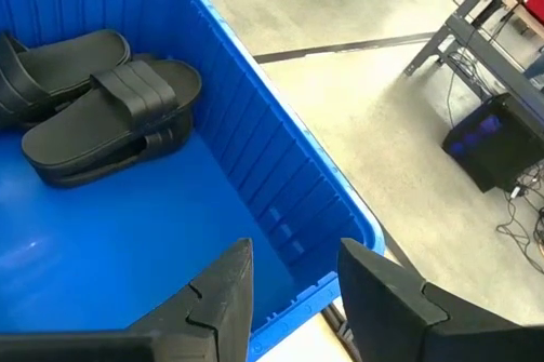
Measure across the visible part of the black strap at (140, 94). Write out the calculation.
Physical size ≈ 9.8 cm
Opposite edges: (117, 68), (162, 120)
Apparent size = √((162 - 117)² + (120 - 68)²) = 69 px
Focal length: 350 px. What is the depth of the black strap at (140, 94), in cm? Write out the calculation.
Depth = focal length × physical size / apparent size = 350 × 9.8 / 69 = 49.7 cm
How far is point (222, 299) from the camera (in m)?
0.066
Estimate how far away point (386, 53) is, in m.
3.037
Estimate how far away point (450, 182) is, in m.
2.431
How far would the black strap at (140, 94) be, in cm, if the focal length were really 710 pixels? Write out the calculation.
Depth = focal length × physical size / apparent size = 710 × 9.8 / 69 = 100.8 cm
